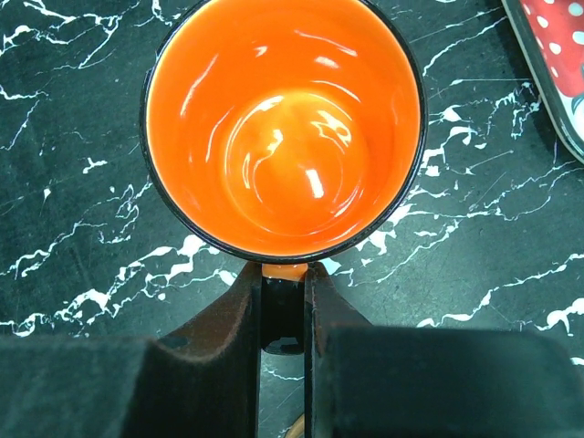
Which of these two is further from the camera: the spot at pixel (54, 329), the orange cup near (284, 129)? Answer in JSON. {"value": "spot at pixel (54, 329)"}
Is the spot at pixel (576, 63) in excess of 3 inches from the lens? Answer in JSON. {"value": true}
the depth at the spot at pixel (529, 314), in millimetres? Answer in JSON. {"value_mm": 212}
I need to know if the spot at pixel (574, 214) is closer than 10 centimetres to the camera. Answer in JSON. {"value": false}
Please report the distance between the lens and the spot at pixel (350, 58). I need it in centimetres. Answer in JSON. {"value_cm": 13.1}
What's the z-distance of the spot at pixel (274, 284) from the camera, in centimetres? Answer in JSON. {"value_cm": 12.8}
